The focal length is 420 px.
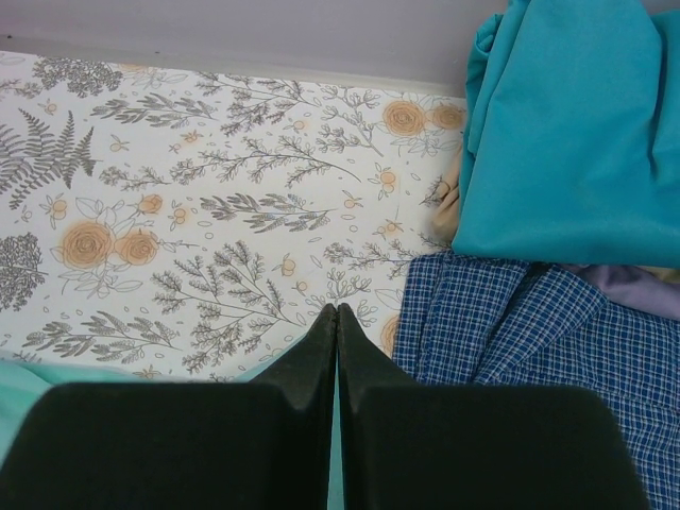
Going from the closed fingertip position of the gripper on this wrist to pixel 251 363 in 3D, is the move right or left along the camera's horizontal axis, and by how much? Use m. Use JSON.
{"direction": "left", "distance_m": 0.064}

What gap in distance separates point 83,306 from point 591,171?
0.37 m

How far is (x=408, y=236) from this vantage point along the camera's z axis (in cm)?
34.4

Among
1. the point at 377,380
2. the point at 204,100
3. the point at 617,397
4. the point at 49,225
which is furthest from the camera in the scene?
the point at 204,100

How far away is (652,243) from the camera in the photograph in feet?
0.82

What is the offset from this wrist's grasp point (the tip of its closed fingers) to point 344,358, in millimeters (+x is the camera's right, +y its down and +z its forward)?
(2, 3, -55)

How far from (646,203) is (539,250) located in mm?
69

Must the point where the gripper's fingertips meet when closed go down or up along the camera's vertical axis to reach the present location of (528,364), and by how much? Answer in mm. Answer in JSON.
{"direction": "down", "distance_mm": 54}

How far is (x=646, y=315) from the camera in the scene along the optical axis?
30.5cm

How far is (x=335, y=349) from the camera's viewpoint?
0.344 ft

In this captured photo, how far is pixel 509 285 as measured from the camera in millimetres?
295

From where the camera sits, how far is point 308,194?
352 millimetres

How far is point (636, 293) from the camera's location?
296 mm

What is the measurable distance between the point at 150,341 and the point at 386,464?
0.31 metres

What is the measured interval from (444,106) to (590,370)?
25.5 centimetres

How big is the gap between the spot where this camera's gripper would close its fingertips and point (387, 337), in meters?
0.17

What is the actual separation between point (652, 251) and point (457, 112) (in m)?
0.21

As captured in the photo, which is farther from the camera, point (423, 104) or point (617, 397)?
point (423, 104)

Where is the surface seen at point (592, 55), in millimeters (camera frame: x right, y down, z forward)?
(173, -140, 283)

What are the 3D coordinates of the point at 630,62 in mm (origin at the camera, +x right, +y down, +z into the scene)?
(201, -137, 286)

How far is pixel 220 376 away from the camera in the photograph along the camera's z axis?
0.984ft

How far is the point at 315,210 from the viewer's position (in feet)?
1.14

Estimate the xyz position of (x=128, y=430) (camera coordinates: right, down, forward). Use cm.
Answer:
(-1.6, 1.3, 3.2)

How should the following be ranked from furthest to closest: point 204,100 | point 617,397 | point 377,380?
point 204,100
point 617,397
point 377,380

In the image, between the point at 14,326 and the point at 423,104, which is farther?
the point at 423,104

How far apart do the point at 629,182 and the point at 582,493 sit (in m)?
0.30
